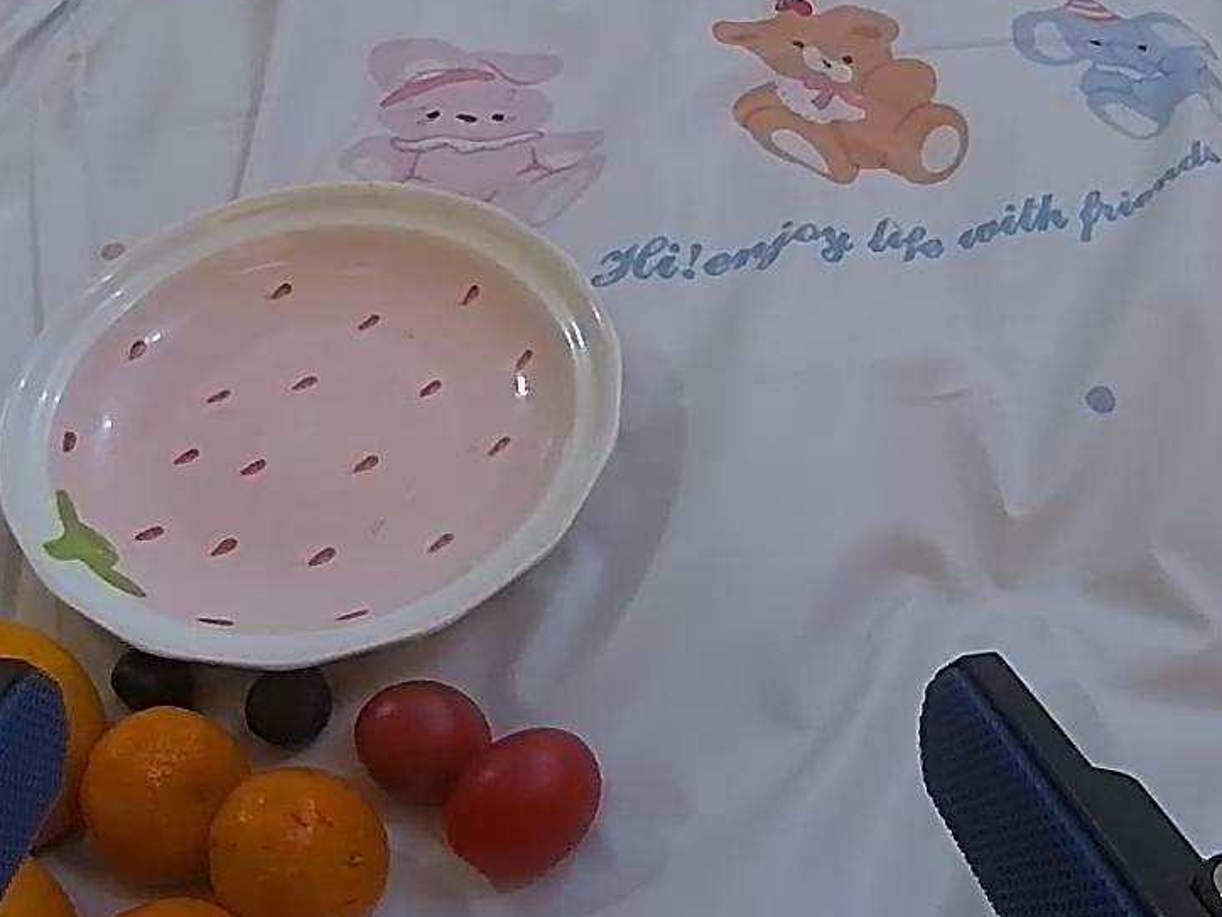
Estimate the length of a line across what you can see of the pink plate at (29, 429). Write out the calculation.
Real size: about 19.6 cm
Opposite edges: (2, 512), (616, 340)
Size in pixels = sqrt((616 - 2)^2 + (512 - 340)^2) = 638 px
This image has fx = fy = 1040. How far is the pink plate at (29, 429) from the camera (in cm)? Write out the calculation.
Distance from the camera = focal length * real size / size in pixels = 1040 * 19.6 / 638 = 31.9 cm
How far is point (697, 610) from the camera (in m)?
0.265
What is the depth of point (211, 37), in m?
0.506
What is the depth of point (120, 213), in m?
0.413
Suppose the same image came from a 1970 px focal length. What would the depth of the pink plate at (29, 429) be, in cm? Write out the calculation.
Distance from the camera = focal length * real size / size in pixels = 1970 * 19.6 / 638 = 60.5 cm
